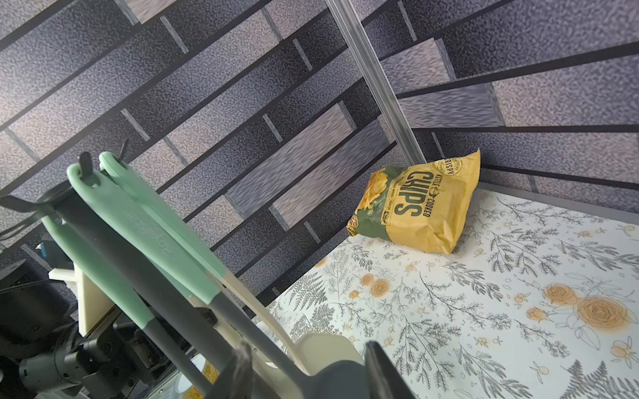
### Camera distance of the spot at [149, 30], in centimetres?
~53.8 centimetres

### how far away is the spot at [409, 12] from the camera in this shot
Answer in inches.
~20.3 inches

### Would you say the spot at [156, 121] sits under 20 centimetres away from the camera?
nope

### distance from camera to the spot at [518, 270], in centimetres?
~41.5 centimetres

